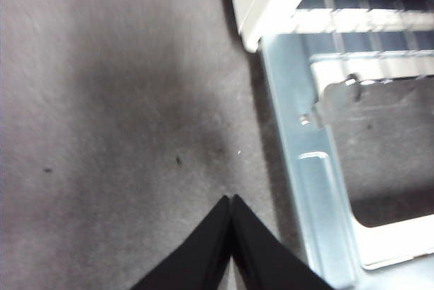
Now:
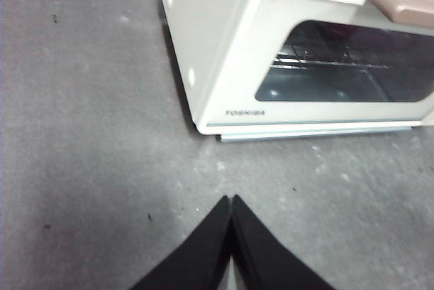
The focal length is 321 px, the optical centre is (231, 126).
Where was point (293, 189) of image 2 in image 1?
[369, 127]
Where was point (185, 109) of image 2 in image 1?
[227, 8]
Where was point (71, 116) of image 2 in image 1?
[72, 15]
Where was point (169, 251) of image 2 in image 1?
[202, 206]
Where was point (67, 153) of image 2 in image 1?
[68, 71]
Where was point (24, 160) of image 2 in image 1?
[13, 79]
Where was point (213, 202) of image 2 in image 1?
[260, 143]
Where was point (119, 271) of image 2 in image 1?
[141, 229]
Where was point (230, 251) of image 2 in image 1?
on the gripper
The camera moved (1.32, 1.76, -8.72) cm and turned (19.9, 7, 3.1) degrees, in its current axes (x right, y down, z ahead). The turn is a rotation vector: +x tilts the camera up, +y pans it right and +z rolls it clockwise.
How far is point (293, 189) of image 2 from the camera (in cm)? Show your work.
Match in image 1: (369, 127)
Lens distortion: small
With the camera's turn undone = (369, 127) rotated by (-19.9, -7, -3.1) degrees = (334, 234)
Shift in y = 234 - 189 = 45 px
Pixels from centre = 234 - 126 = 108 px
Depth = (focal length * move down - pixels from centre * move ahead) / shift = (321 * 1.76 - 108 * (-8.72)) / 45 = (564.96 - (-941.76)) / 45 = 1506.72 / 45 = 33.5 cm
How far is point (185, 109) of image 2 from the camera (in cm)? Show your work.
Match in image 1: (227, 8)
Lens distortion: small
With the camera's turn undone = (227, 8) rotated by (-19.9, -7, -3.1) degrees = (185, 125)
Shift in y = 125 - 109 = 16 px
Pixels from centre = 125 - 126 = -1 px
Depth = (focal length * move down - pixels from centre * move ahead) / shift = (321 * 1.76 - (-1) * (-8.72)) / 16 = (564.96 - 8.72) / 16 = 556.24 / 16 = 34.8 cm
